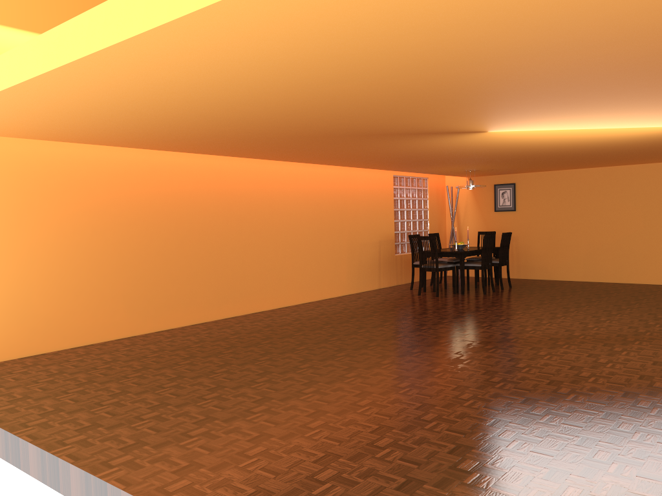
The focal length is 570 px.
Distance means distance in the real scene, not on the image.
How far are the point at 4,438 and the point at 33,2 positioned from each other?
3.54m

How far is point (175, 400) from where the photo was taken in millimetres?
3408

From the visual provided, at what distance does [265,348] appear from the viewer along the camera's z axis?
474cm

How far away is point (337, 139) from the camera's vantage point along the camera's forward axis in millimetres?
4802

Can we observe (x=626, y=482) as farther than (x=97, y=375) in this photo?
No

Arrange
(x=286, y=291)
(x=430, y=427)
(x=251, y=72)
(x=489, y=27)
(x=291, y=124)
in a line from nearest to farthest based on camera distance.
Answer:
(x=489, y=27), (x=251, y=72), (x=430, y=427), (x=291, y=124), (x=286, y=291)

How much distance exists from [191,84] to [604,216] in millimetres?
7452

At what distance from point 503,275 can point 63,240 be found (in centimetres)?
696

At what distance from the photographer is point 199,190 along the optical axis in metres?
6.01

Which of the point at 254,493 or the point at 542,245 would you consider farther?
the point at 542,245

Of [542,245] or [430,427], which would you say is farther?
[542,245]

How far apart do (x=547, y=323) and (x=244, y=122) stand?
348 centimetres

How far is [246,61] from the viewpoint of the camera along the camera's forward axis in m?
2.40

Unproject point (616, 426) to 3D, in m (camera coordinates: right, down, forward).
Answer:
(1.38, 0.87, 2.78)

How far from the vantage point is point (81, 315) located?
16.5 ft

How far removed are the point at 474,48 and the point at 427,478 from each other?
1.73 meters

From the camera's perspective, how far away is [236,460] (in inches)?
98.8

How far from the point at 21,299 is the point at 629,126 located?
200 inches

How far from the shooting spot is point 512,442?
263 cm

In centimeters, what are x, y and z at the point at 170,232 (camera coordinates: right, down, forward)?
(-160, -16, 574)

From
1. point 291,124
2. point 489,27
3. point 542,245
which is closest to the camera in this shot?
point 489,27

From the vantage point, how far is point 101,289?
518 cm

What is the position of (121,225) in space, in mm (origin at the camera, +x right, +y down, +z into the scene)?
(-1944, -207, 5329)
